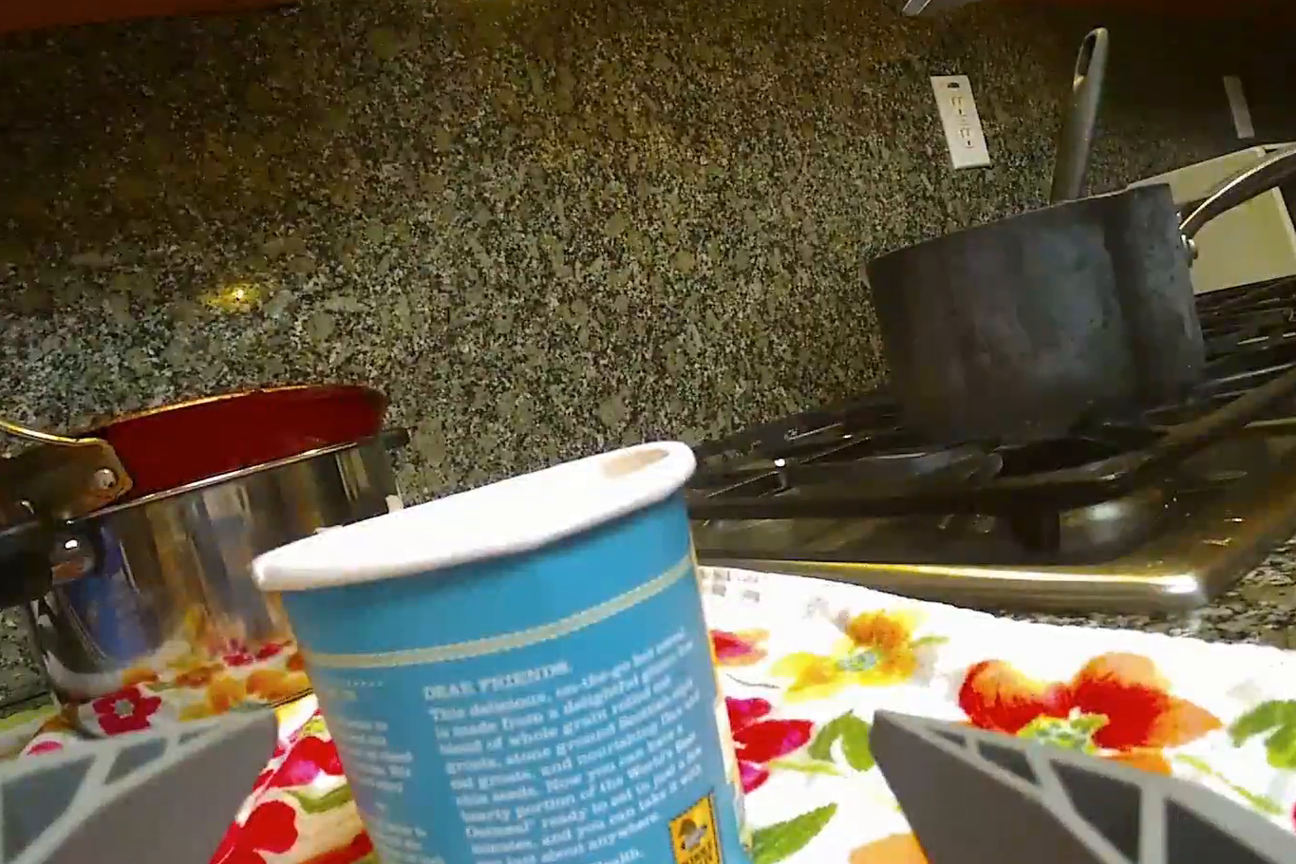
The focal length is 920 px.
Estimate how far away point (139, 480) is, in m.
0.365
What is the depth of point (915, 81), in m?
1.025
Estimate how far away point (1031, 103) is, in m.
1.131
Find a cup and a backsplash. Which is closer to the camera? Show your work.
Cup: pixel (507, 651), depth ≈ 14.2 cm
Backsplash: pixel (583, 213), depth ≈ 81.1 cm
Compare the depths: 14.2 < 81.1
Closer to the camera: cup
